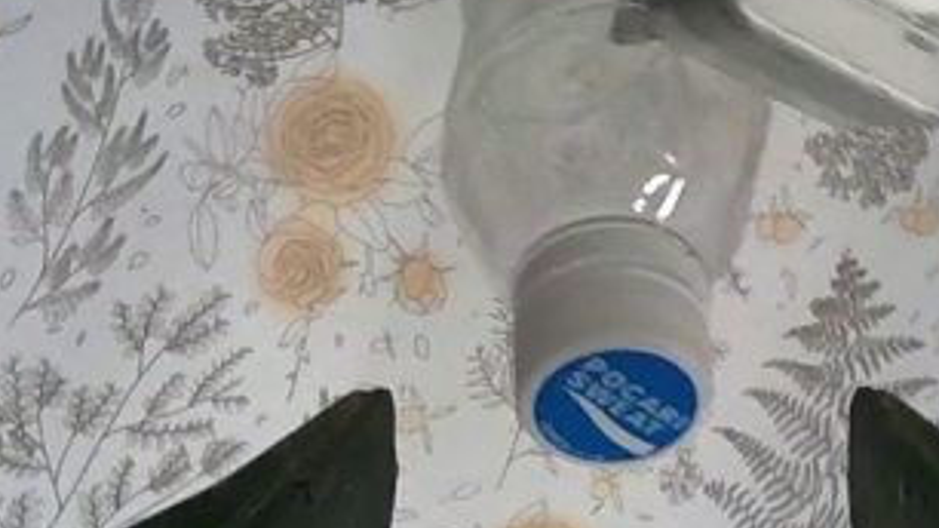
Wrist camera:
For a two-finger grasp, how wide is the cap at (612, 293)?
1.1 inches
